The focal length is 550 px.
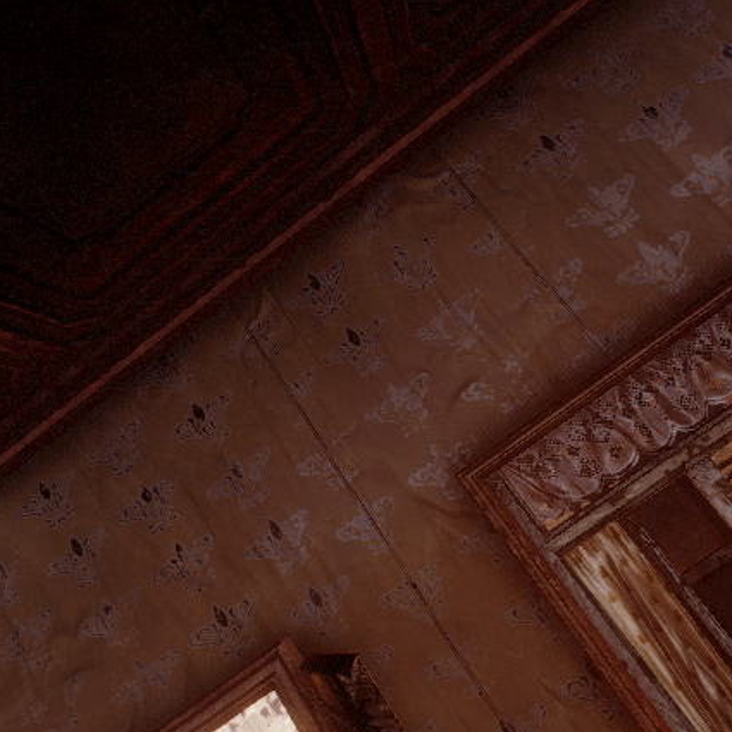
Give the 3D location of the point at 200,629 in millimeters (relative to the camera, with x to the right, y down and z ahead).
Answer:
(-737, 1183, 2423)

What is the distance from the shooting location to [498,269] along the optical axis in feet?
7.95

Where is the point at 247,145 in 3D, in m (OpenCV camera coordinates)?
(-0.46, -0.86, 2.24)

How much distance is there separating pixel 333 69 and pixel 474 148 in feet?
2.41

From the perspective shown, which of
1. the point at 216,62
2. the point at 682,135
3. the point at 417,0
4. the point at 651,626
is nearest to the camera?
the point at 216,62

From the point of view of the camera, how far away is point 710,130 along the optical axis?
233 centimetres

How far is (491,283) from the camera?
2.42 m

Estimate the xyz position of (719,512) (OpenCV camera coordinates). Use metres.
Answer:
(1.37, 0.57, 2.06)

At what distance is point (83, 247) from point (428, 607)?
1.97 metres

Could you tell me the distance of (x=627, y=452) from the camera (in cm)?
210

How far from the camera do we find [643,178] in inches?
92.7

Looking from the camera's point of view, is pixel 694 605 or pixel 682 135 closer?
pixel 694 605

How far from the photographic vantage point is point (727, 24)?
2.40 metres

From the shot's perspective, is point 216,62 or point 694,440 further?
point 694,440

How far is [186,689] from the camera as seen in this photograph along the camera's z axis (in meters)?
2.39

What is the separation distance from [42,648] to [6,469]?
874mm

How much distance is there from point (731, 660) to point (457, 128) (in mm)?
2470

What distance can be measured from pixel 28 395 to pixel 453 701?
239 centimetres

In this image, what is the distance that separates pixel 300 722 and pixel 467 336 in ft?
5.68

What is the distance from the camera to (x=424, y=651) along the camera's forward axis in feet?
7.19

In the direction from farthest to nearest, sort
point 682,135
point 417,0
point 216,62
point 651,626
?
point 682,135 → point 417,0 → point 651,626 → point 216,62

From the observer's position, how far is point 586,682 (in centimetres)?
204

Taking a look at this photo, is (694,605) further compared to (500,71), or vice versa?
(500,71)
